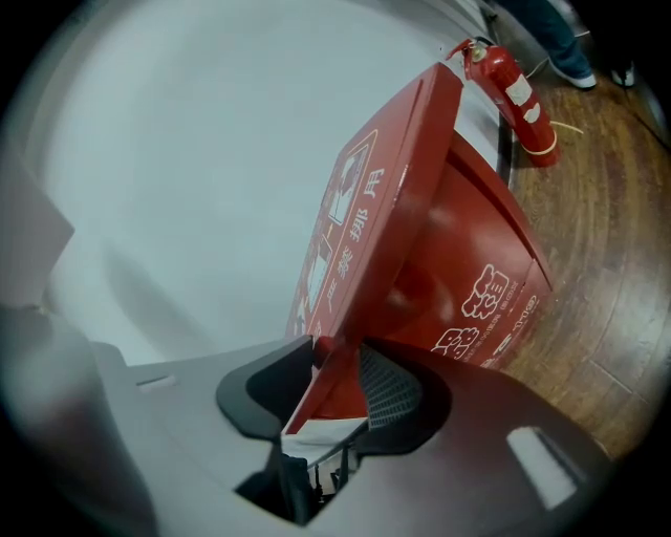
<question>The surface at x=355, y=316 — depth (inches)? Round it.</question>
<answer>3</answer>
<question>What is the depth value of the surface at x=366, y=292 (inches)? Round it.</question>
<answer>3</answer>
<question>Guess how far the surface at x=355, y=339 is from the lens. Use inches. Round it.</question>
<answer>3</answer>
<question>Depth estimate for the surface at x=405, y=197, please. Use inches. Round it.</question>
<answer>3</answer>
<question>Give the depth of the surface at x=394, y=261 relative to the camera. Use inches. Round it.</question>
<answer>3</answer>
